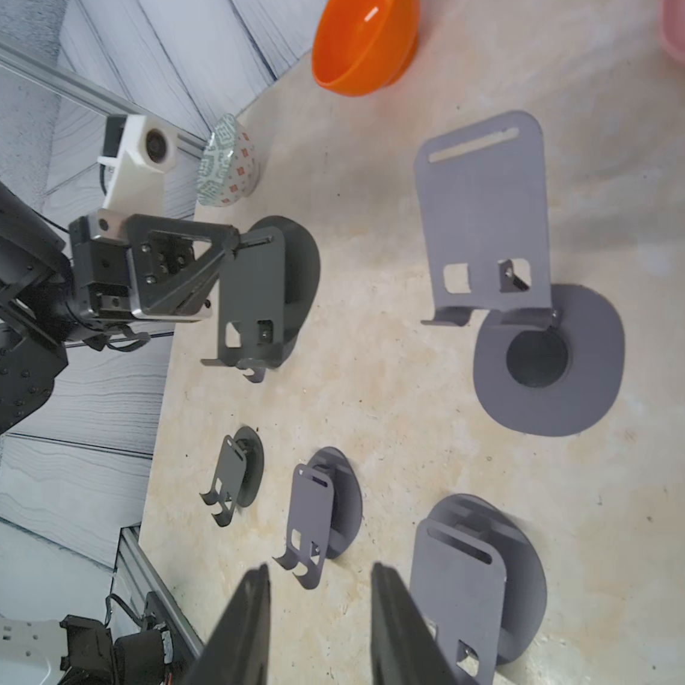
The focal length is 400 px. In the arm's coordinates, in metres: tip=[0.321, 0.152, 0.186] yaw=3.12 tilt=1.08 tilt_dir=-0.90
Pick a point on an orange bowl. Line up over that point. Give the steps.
Orange bowl: pixel (388, 29)
Going straight down, the gripper lands at: (596, 525)
Offset right in the picture: about -0.072 m
Offset up in the picture: about 0.330 m
Picture right, in the arm's axes = (cos(yaw), sin(yaw)) = (cos(3.12), sin(3.12)) = (-1.000, 0.022)
Picture up, in the arm's axes = (-sin(yaw), cos(yaw)) = (-0.022, -1.000)
Move = offset right * picture right + offset up * picture up = -0.072 * (-1.000, 0.022) + 0.330 * (-0.022, -1.000) = (0.065, -0.332) m
Target = tip + move = (0.321, 0.152) + (0.065, -0.332) = (0.386, -0.180) m
Length of the move = sqrt(0.065^2 + (-0.332)^2) = 0.338 m
Lined up before the move (within 0.02 m)? 0.338 >= 0.02, so no
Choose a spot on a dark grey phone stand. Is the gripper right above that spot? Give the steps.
Dark grey phone stand: pixel (324, 521)
Going straight down, the gripper lands at: (596, 525)
Offset right in the picture: about -0.189 m
Offset up in the picture: about -0.013 m
Picture right, in the arm's axes = (cos(yaw), sin(yaw)) = (cos(3.12), sin(3.12)) = (-1.000, 0.022)
Picture up, in the arm's axes = (-sin(yaw), cos(yaw)) = (-0.022, -1.000)
Move = offset right * picture right + offset up * picture up = -0.189 * (-1.000, 0.022) + (-0.013) * (-0.022, -1.000) = (0.189, 0.009) m
Target = tip + move = (0.321, 0.152) + (0.189, 0.009) = (0.510, 0.161) m
Length of the move = sqrt(0.189^2 + 0.009^2) = 0.189 m
Lined up (within 0.02 m)? 0.189 >= 0.02, so no
